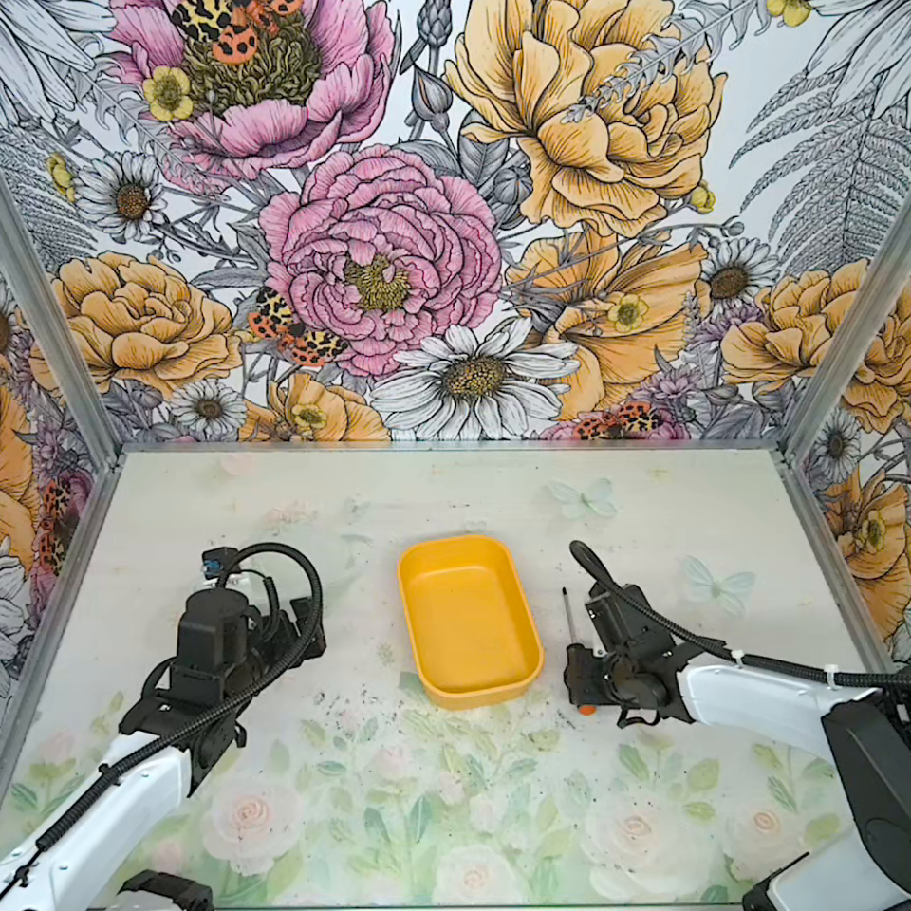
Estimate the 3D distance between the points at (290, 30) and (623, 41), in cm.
37.5
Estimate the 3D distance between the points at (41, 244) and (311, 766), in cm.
79.2
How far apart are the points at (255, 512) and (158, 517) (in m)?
0.154
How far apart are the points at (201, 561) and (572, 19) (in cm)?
71.9
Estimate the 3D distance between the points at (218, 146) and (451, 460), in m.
0.581
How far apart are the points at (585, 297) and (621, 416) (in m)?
0.261
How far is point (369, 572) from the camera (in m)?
1.083
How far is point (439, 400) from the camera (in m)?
1.210
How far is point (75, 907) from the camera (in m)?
0.468
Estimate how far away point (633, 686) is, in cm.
72.3
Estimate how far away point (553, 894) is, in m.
0.796
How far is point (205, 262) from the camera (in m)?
1.012
